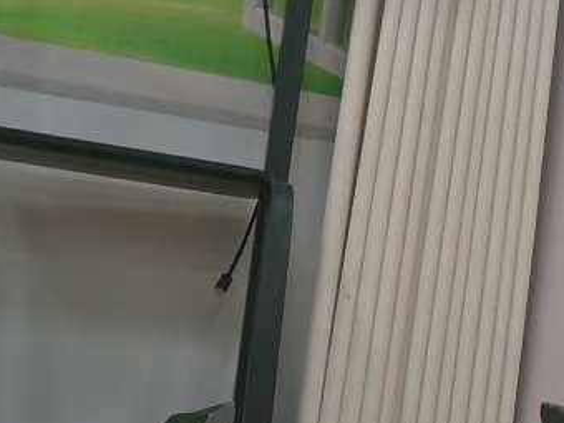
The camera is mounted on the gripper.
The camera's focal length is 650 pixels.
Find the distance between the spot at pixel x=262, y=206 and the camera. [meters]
1.006
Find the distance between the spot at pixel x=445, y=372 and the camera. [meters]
1.065
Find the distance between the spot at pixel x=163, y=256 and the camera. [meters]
1.179
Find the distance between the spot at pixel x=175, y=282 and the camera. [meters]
1.179
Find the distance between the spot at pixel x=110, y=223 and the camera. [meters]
1.174
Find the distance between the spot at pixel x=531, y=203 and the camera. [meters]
1.103
